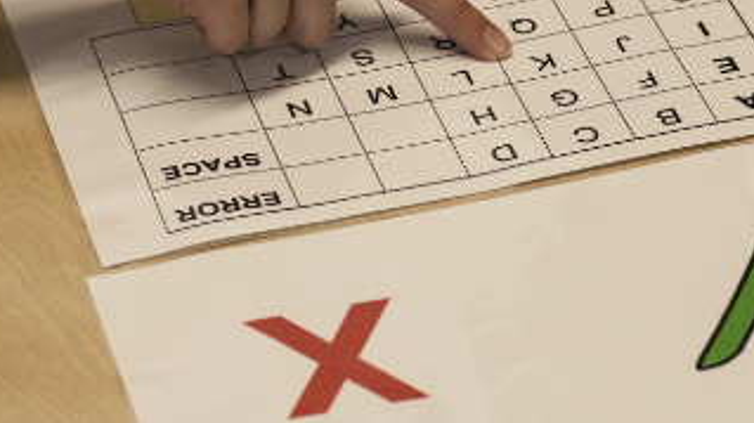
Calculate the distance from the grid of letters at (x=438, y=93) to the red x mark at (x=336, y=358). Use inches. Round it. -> 5 inches
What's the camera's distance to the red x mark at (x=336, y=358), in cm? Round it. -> 55 centimetres
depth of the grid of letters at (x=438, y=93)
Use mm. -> 633 millimetres
